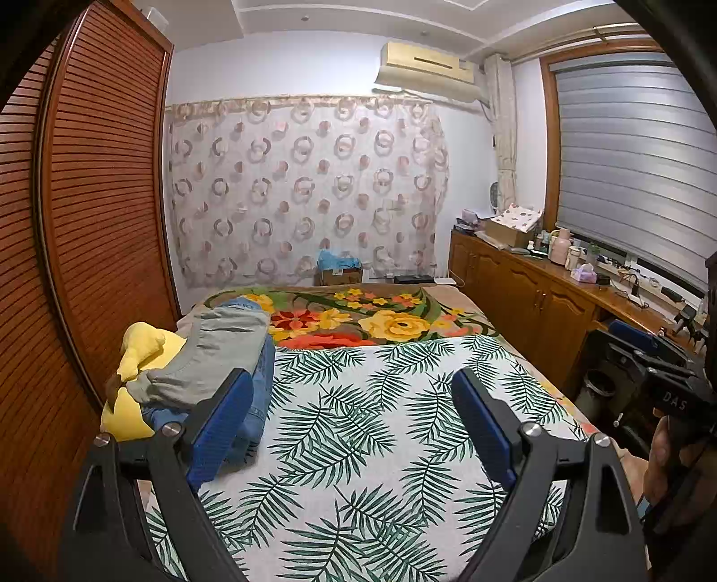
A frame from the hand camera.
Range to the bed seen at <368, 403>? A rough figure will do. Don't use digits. forty-six centimetres
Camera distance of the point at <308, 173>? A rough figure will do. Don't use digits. two hundred seven centimetres
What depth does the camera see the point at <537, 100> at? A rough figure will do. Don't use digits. one hundred forty-four centimetres
